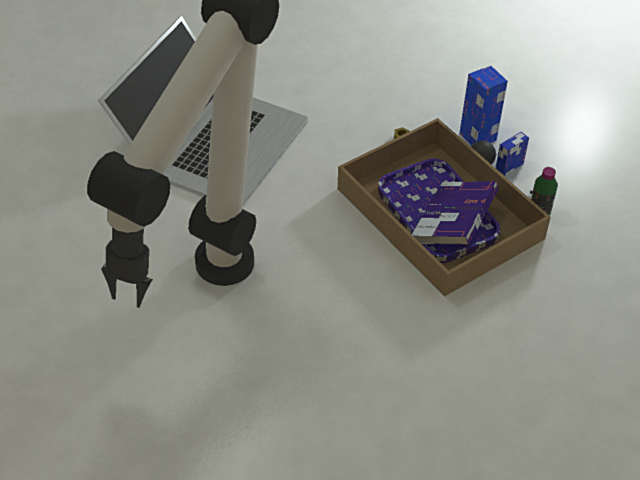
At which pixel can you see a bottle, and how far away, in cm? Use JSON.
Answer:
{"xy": [545, 190], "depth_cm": 258.0}

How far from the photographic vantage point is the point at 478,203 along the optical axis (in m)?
2.563

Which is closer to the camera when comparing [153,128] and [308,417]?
[153,128]

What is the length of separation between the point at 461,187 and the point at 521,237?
0.660 feet

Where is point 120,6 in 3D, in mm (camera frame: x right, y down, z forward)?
(-555, -650, 3155)

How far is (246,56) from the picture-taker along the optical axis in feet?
7.016

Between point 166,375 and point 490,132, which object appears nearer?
point 166,375

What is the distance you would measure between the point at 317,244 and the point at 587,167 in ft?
2.326

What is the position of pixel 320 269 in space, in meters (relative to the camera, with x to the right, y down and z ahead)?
(0.001, 0.066, 2.528)

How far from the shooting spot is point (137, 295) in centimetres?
217.9

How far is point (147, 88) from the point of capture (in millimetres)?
2712

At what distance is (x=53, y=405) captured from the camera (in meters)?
2.274

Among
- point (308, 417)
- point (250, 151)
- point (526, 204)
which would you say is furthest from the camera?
point (250, 151)

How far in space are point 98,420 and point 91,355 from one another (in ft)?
0.533

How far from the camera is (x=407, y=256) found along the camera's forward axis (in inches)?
100.28

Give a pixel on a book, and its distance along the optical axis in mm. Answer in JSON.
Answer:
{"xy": [455, 213], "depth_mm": 2562}

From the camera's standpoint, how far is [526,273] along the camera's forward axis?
2533 millimetres

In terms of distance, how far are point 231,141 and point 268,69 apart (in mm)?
777

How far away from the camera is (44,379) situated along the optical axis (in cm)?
231.5
